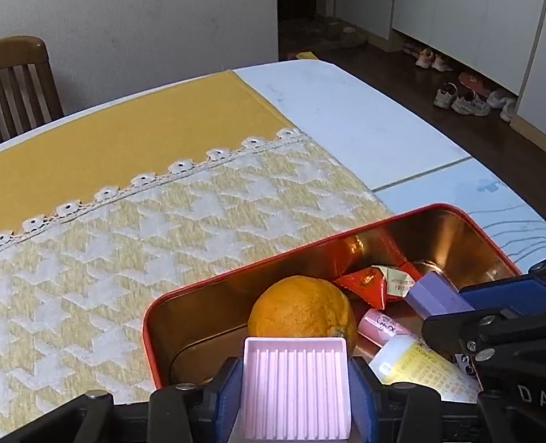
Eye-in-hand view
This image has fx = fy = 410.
distance from the red tin near 212,288 to the purple block near 434,293 = 105 millimetres.
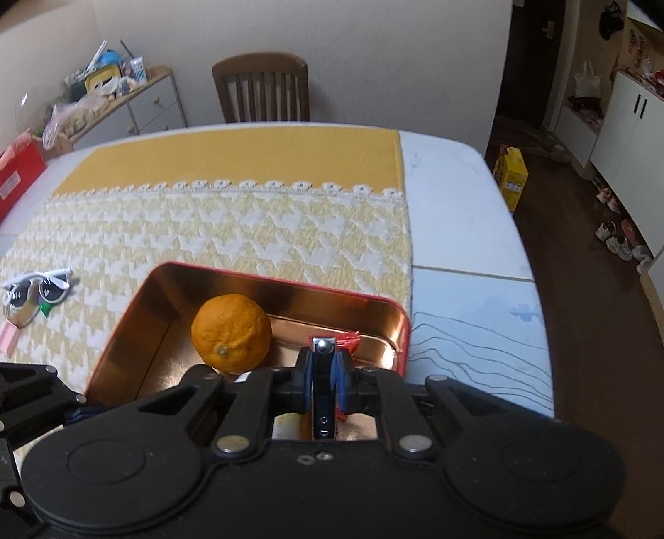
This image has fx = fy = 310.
distance from the metal nail clipper near 323,386 to the wooden chair near 262,89 = 1176 millimetres.
